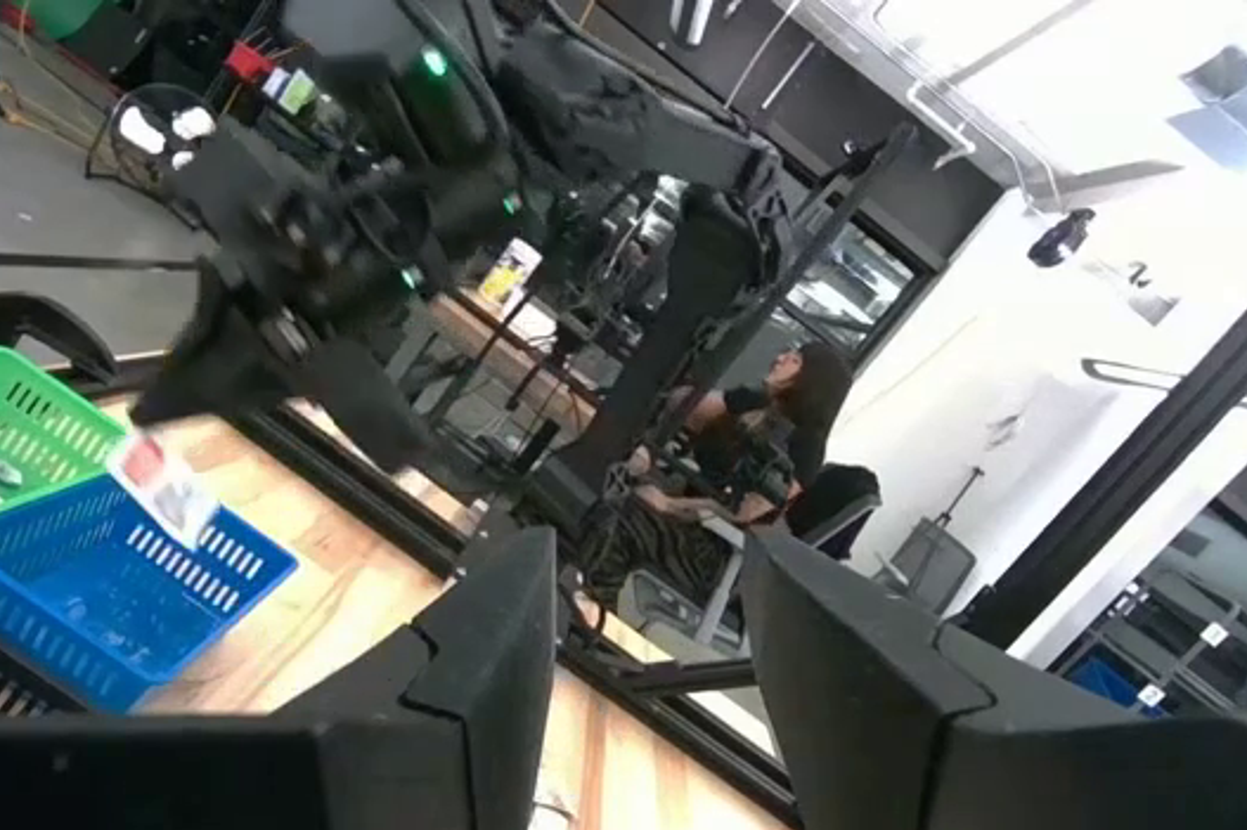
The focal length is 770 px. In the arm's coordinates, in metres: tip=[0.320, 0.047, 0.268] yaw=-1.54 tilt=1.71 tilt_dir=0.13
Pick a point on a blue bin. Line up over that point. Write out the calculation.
Blue bin: pixel (76, 582)
Going straight down, the gripper lands: below the picture
Gap right in the picture ≈ -0.178 m
Gap up in the picture ≈ 0.295 m
Picture right, in the arm's axes = (cos(yaw), sin(yaw)) = (cos(-1.54), sin(-1.54)) = (0.031, -1.000)
Picture up, in the arm's axes = (-sin(yaw), cos(yaw)) = (1.000, 0.031)
Move = gap right × picture right + gap up × picture up = -0.178 × (0.031, -1.000) + 0.295 × (1.000, 0.031) = (0.289, 0.187) m
Target = tip + move = (0.320, 0.047) + (0.289, 0.187) = (0.609, 0.234) m
Distance to move = √(0.289² + 0.187²) = 0.344 m
Lined up already (within 0.02 m)? 0.344 ≥ 0.02, so no
